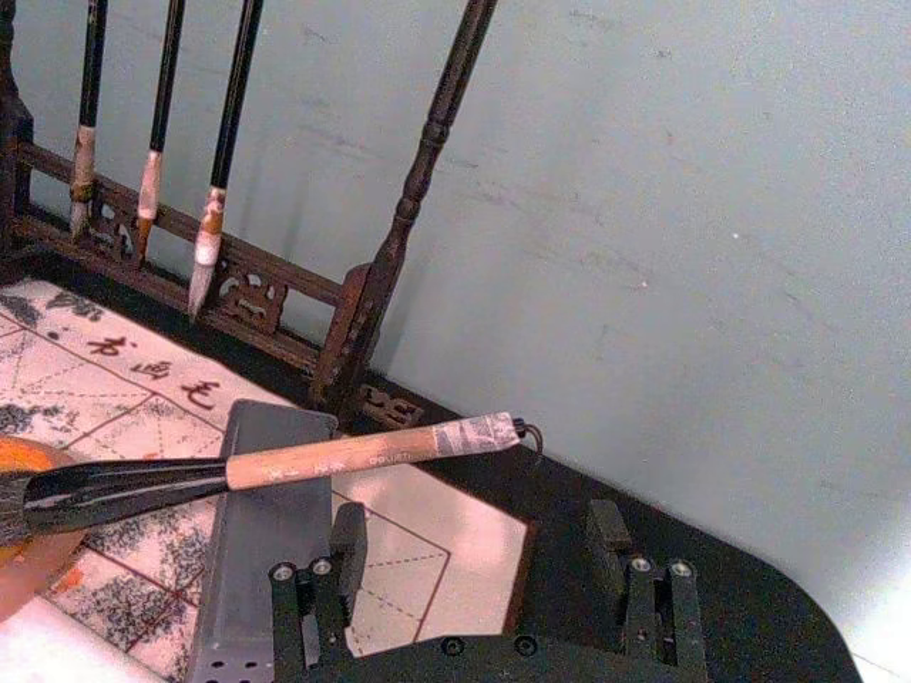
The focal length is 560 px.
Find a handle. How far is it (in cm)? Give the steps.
Position in the image: (488, 433)
Endpoints: (226, 476), (514, 429)
Apparent span = √((514 − 226)² + (476 − 429)²) = 292 px
True span ≈ 11.2 cm
Distance from the camera = focal length × true span ÷ apparent span = 560 × 11.2 ÷ 292 = 21.5 cm
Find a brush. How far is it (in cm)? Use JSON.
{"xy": [207, 249], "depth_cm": 31.1}
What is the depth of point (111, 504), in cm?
21.0
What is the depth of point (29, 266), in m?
0.406
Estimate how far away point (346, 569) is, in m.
0.136
